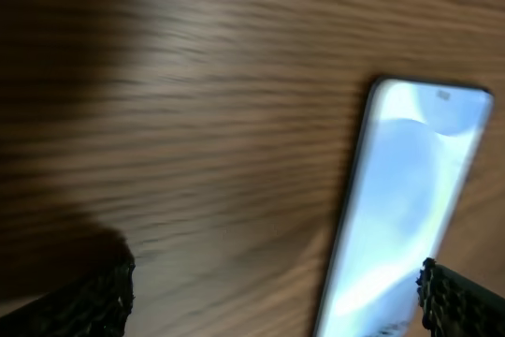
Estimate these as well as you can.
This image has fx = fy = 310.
[INFO] left or right the phone: Right
[INFO] EE-frame vertical error the phone: 3.7 cm up
